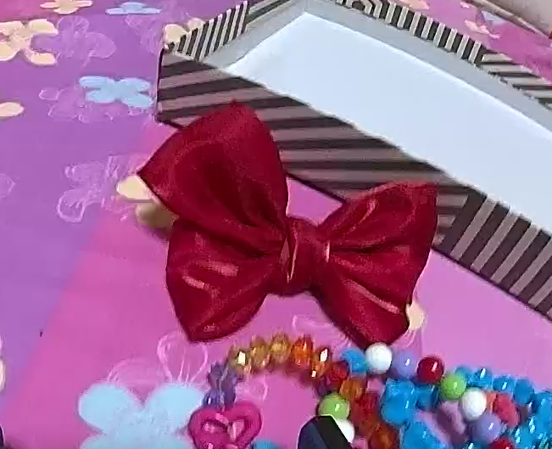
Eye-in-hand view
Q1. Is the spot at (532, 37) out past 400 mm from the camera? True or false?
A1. true

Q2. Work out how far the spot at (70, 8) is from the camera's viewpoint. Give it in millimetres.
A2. about 347 mm

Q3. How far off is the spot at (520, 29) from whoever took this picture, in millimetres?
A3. about 636 mm

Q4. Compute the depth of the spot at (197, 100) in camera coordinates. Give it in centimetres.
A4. about 23.5 cm

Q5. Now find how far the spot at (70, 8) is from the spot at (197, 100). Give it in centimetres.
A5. about 19.0 cm

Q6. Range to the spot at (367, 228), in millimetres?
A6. about 192 mm

